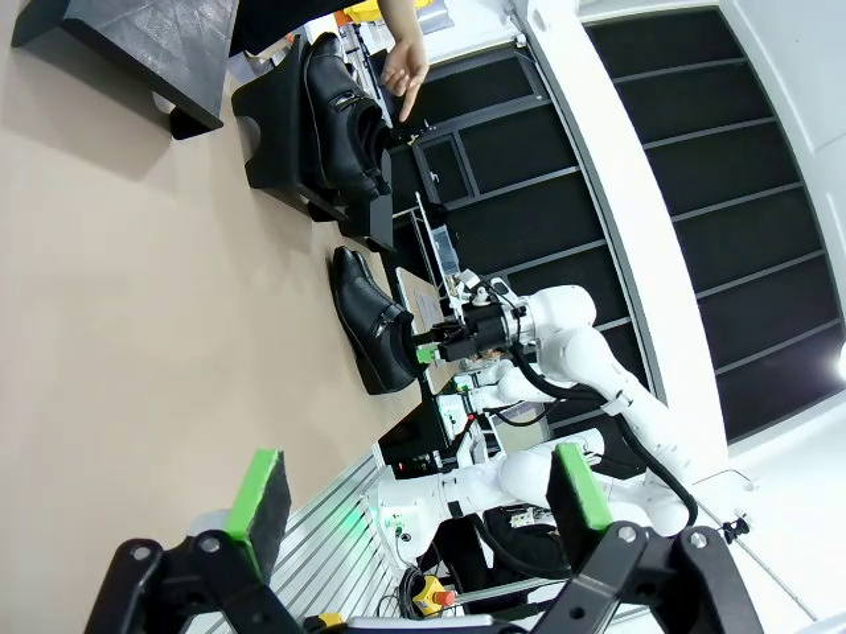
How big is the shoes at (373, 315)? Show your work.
True size ≈ 25.9 cm
Edges: (349, 250), (402, 388)
Size in the image = √((402 - 349)² + (388 - 250)²) = 148 px
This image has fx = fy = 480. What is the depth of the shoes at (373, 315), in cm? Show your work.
Depth = focal length · true size / size in the image = 480 · 25.9 / 148 = 84.0 cm
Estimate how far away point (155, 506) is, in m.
0.279
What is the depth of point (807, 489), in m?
2.909
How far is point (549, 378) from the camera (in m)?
0.857
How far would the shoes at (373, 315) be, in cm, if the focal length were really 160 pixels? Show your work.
Depth = focal length · true size / size in the image = 160 · 25.9 / 148 = 28.0 cm
